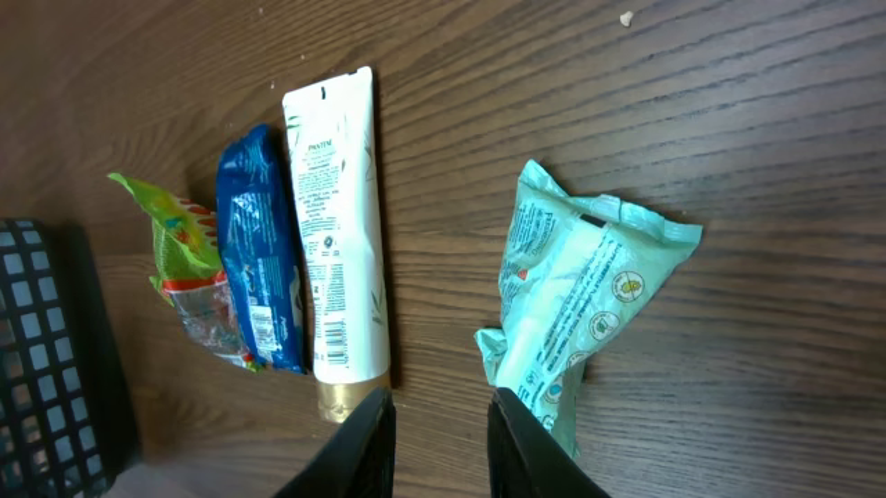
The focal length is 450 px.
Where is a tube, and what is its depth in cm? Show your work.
Pixel: (327, 109)
Endpoints: (303, 247), (380, 242)
Apparent span = sqrt((380 - 303)**2 + (247 - 242)**2) = 77 px
Physical span ~ 4.9 cm
Depth = focal length * physical span / apparent span = 450 * 4.9 / 77 = 28.6 cm
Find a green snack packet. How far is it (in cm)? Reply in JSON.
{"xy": [188, 281], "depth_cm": 33.4}
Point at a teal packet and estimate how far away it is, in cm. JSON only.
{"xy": [595, 249], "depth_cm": 18.1}
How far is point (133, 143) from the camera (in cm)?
45.1
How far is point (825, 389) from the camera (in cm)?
17.8
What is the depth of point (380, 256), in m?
0.277
